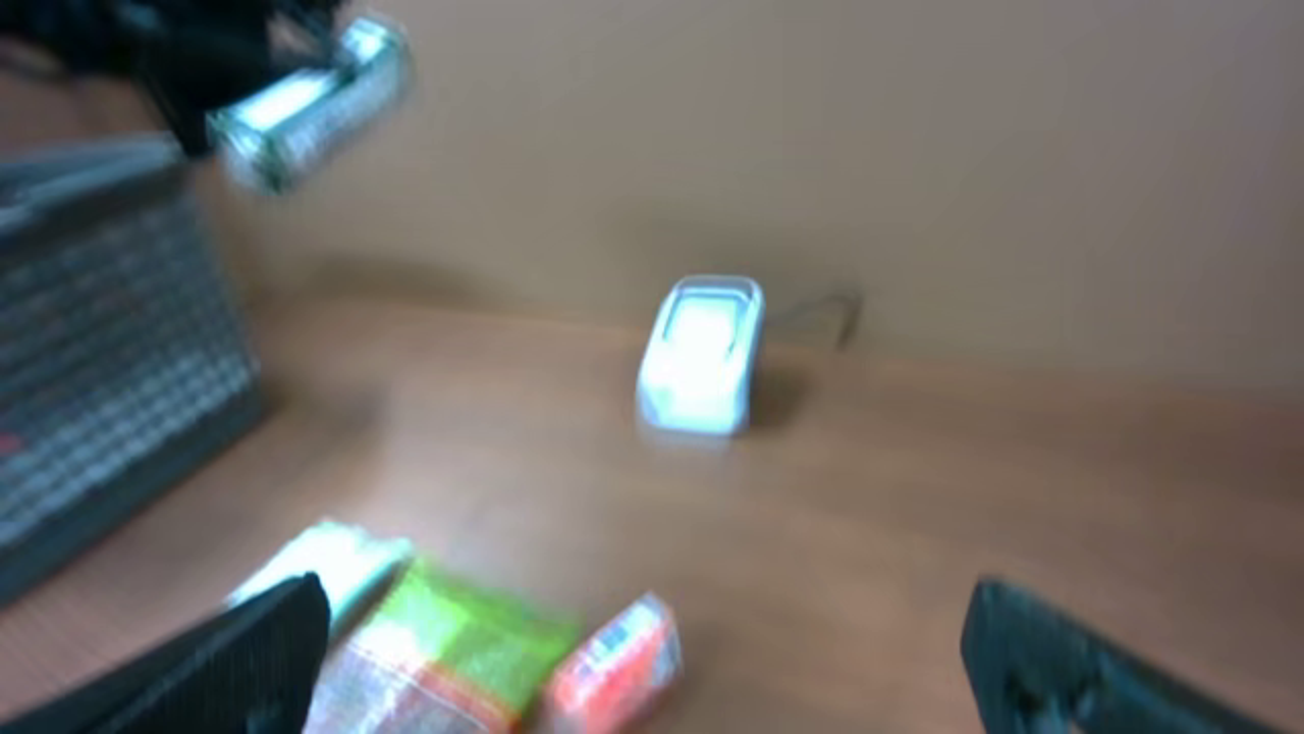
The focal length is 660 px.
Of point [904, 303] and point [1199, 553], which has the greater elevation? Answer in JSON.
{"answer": "point [904, 303]"}
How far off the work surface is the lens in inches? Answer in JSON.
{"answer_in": 14.9}
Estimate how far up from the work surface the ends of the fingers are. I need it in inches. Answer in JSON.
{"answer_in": 11.8}
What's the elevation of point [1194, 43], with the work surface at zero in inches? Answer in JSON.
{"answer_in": 10.8}
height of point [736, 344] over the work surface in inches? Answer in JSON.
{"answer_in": 2.8}
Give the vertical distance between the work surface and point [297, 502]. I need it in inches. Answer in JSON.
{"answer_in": 0.0}
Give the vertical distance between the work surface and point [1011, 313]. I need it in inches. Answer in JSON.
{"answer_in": 2.2}
